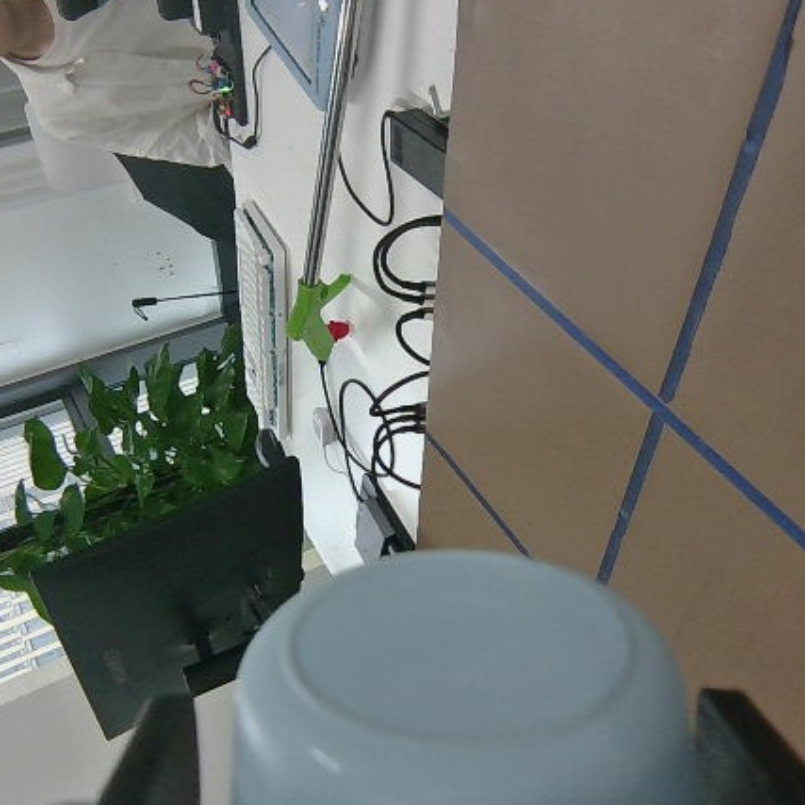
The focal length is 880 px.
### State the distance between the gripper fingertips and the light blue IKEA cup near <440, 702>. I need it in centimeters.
Distance is 5.2 cm.

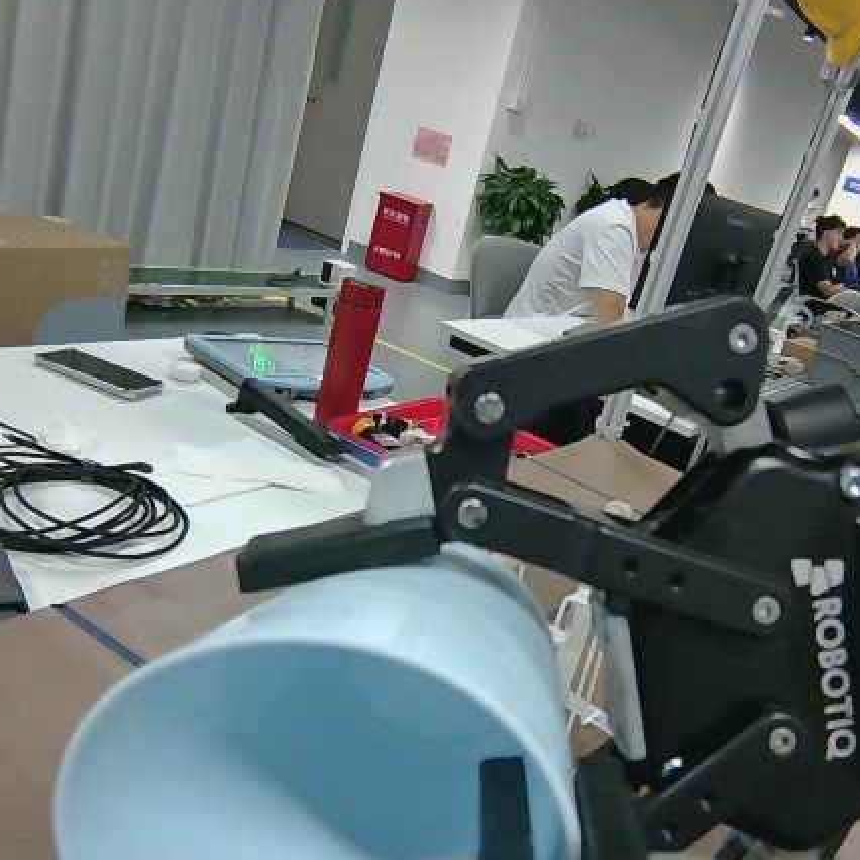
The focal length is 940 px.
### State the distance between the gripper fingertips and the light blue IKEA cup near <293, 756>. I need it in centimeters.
Distance is 6.5 cm.

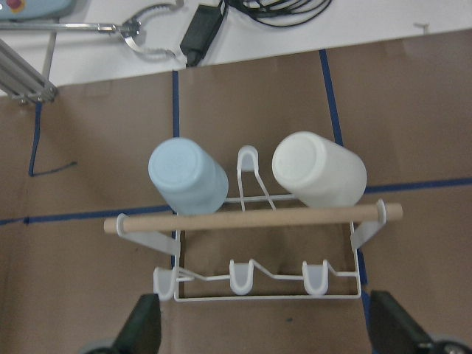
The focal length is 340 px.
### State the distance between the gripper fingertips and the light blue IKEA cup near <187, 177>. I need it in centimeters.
Distance is 17.9 cm.

